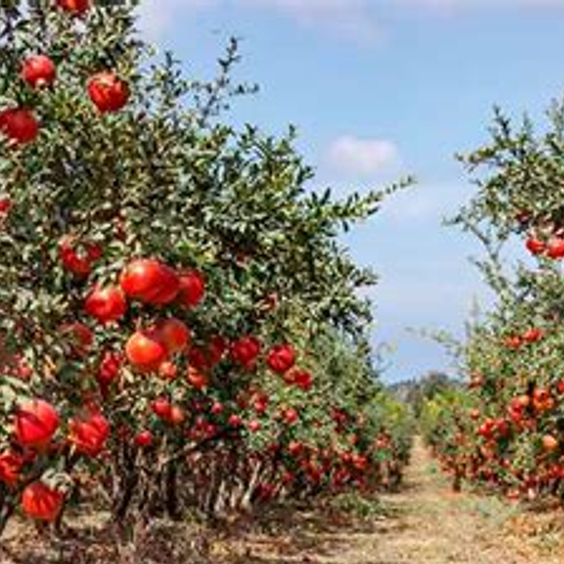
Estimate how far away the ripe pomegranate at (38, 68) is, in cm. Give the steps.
Opposite edges: (21, 71), (56, 71)
Physical size: about 20.5 cm
Size in pixels = 56 - 21 = 35 px
Focal length: about 1260 px
Distance = focal length * physical size / size in pixels = 1260 * 20.5 / 35 = 738.0 cm
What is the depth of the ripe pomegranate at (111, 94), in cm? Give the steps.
Opposite edges: (86, 91), (130, 91)
Physical size: about 26.0 cm
Size in pixels = 130 - 86 = 44 px
Distance = focal length * physical size / size in pixels = 1260 * 26.0 / 44 = 744.5 cm
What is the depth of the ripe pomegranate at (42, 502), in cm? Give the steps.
Opposite edges: (19, 502), (64, 502)
Physical size: about 24.5 cm
Size in pixels = 64 - 19 = 45 px
Distance = focal length * physical size / size in pixels = 1260 * 24.5 / 45 = 686.0 cm
